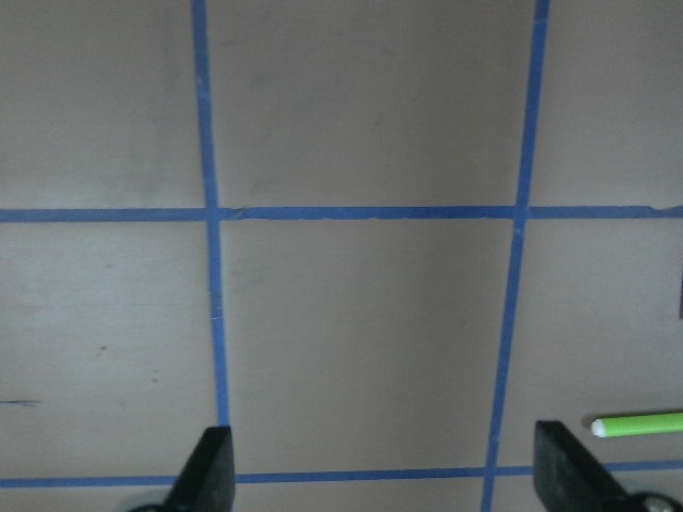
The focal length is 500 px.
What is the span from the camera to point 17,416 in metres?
0.417

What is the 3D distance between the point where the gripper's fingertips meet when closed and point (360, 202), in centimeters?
24.1

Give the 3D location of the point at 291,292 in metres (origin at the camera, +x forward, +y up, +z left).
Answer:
(0.397, -0.029, 0.041)

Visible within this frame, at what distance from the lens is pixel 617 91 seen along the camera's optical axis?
0.367 meters

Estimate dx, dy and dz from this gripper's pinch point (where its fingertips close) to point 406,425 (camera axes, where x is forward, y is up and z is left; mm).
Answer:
(275, -91, -43)

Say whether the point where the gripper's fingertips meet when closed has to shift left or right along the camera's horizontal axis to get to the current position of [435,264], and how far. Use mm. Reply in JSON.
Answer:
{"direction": "right", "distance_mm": 62}

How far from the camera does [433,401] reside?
430 millimetres

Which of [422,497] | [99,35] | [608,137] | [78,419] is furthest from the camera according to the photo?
[422,497]

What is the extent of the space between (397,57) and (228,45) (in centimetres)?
11.9

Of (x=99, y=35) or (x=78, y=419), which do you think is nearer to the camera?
(x=99, y=35)

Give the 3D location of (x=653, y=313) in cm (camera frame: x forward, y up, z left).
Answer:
(41.6, -4.8, -26.1)

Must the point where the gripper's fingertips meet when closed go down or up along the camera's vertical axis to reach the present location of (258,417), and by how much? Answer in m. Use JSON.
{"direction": "down", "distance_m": 0.081}

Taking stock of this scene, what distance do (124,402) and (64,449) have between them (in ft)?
0.238

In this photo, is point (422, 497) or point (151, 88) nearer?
point (151, 88)

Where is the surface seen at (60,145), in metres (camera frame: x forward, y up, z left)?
(0.359, 0.080, 0.205)

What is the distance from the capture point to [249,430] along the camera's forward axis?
0.430 meters

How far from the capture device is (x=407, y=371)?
421mm

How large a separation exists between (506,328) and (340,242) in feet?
0.514

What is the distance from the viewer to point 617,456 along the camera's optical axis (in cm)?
45.5

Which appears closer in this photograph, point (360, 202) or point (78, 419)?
point (360, 202)

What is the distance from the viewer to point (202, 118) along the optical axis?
1.176 feet

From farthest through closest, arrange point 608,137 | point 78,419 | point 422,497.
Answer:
point 422,497
point 78,419
point 608,137

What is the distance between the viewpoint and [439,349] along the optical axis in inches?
16.39

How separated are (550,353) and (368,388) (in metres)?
0.157

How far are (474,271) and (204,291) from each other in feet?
0.709

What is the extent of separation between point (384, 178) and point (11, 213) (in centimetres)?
28.2

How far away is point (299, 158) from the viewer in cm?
36.9
